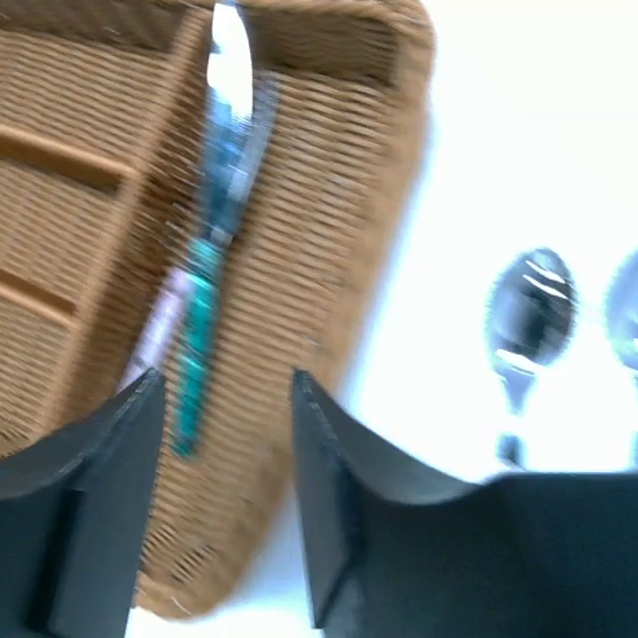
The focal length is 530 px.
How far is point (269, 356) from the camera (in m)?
0.272
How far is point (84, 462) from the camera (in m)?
0.082
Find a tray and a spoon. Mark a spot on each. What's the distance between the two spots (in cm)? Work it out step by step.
Tray: at (10, 197), depth ≈ 36.4 cm
Spoon: at (533, 304), depth ≈ 21.8 cm
Difference across the image ≈ 29.7 cm
Depth difference = 36.4 − 21.8 = 14.6 cm
Total distance = √(difference across the image² + depth difference²) = √(29.7² + 14.6²) = 33.1 cm
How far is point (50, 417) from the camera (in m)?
0.267
